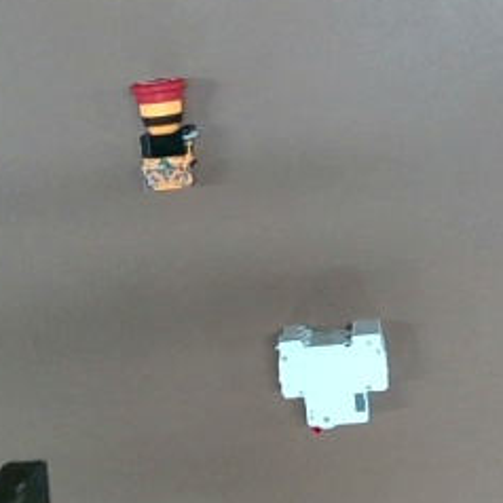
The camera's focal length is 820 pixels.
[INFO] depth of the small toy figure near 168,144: 57 cm
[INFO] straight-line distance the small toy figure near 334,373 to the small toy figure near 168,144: 20 cm
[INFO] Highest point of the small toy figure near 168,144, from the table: 3 cm
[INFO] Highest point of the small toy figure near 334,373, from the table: 4 cm
